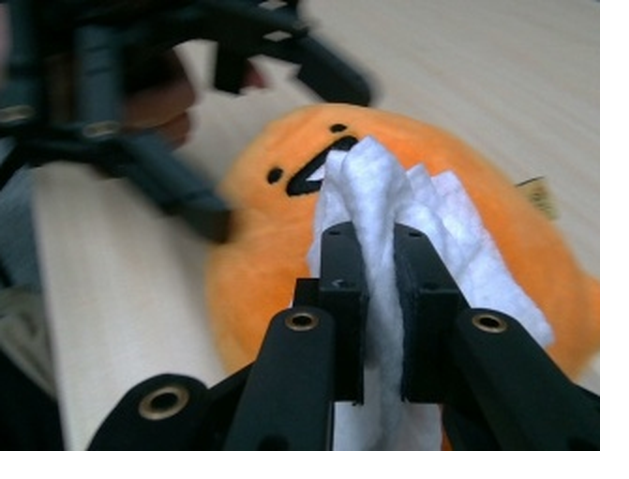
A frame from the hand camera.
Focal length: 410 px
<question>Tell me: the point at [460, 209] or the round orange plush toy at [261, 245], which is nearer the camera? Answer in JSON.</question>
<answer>{"value": "point at [460, 209]"}</answer>
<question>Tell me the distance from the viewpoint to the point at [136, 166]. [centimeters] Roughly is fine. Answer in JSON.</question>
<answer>{"value_cm": 13}</answer>
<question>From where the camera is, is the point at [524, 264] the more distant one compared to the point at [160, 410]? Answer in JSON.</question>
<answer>{"value": true}</answer>
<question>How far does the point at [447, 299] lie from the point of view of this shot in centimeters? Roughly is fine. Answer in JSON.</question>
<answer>{"value_cm": 7}</answer>
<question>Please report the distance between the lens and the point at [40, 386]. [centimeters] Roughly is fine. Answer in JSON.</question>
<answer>{"value_cm": 28}</answer>
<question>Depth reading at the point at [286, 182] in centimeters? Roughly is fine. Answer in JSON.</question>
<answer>{"value_cm": 14}</answer>
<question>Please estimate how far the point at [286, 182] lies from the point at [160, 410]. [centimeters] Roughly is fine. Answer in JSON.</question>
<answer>{"value_cm": 10}</answer>
